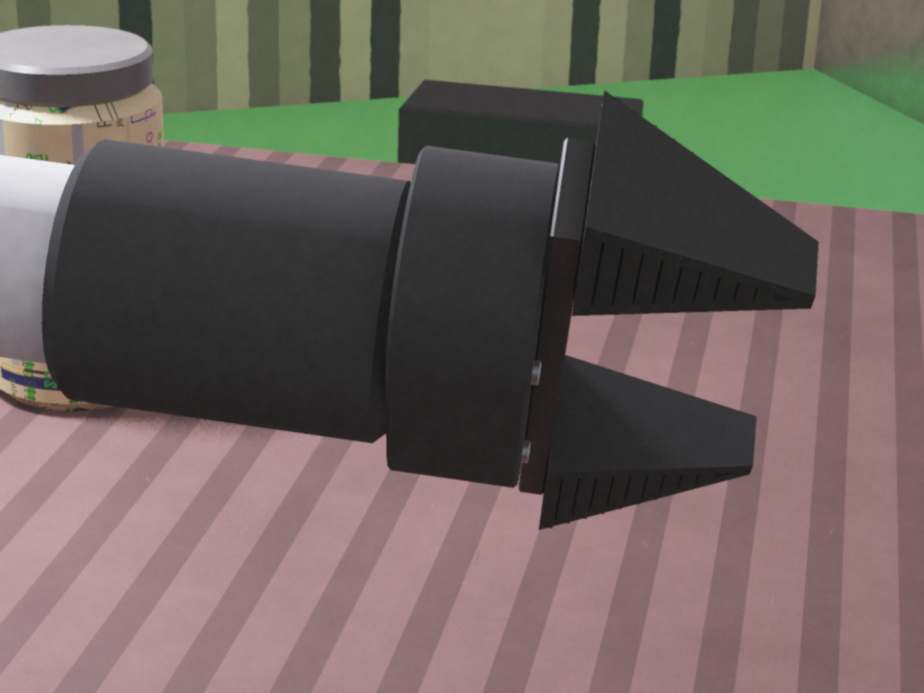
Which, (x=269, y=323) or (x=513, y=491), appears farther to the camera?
(x=513, y=491)

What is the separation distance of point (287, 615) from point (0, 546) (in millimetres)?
109

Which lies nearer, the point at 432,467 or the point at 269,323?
the point at 269,323

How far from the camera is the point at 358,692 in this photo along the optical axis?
561 mm

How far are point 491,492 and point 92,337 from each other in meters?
0.331

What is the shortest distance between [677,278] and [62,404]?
17.10 inches

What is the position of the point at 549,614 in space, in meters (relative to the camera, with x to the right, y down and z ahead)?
(0.029, 0.088, 0.606)

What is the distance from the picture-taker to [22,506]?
66.0 cm

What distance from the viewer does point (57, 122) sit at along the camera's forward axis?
0.679m

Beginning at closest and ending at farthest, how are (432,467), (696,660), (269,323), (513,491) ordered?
(269,323) → (432,467) → (696,660) → (513,491)

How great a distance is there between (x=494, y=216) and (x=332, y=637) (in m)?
0.268

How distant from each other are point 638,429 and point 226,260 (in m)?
0.106

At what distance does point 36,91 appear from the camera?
0.677 metres

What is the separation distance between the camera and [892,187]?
3865 mm

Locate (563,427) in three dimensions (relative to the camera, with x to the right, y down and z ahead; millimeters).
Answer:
(23, 18, 414)

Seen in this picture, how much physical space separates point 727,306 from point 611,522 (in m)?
0.323

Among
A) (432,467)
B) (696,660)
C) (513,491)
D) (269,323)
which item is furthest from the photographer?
(513,491)

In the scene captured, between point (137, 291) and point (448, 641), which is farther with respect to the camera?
point (448, 641)

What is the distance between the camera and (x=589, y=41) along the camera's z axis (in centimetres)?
447.5

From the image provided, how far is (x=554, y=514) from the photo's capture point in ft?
1.397

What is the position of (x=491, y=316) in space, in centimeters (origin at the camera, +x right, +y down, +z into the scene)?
(0.6, -0.6, 34.9)

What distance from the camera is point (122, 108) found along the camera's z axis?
0.691 meters

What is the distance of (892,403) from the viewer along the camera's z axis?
2.510 ft
